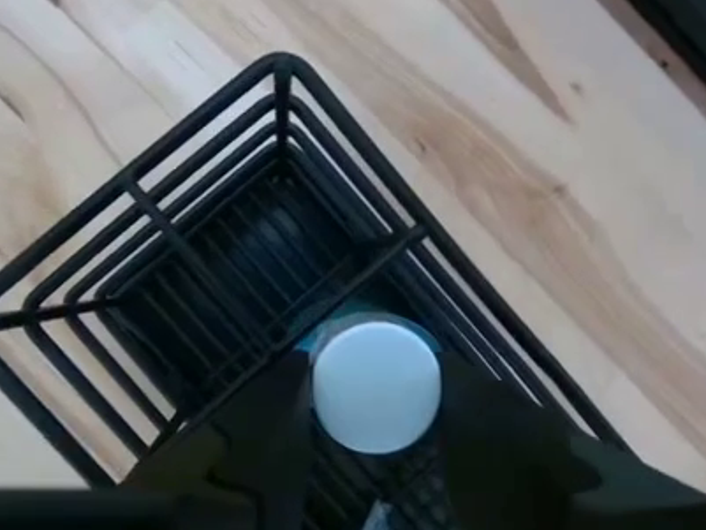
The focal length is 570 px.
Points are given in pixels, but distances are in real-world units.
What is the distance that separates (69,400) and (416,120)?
154mm

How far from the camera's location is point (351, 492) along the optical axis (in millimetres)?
187

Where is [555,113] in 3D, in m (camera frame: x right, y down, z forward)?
(0.072, -0.054, 0.209)

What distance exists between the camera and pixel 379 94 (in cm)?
20.2

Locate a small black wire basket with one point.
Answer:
(176, 259)

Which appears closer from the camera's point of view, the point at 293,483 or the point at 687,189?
the point at 293,483

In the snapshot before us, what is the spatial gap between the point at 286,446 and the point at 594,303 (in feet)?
0.551

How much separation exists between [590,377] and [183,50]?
0.184 m

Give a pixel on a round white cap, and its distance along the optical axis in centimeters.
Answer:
(374,382), 9.6 centimeters

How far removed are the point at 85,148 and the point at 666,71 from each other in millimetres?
208

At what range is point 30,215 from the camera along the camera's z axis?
187 mm

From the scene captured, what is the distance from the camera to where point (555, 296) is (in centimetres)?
20.9

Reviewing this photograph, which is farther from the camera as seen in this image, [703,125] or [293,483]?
[703,125]

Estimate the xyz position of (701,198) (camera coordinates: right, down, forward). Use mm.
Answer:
(126, -24, 215)

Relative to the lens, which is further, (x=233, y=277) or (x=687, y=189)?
(x=687, y=189)

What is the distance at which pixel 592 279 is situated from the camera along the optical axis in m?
0.211

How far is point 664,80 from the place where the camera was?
21.4cm

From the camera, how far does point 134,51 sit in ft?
0.629

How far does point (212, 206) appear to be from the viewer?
0.620 feet
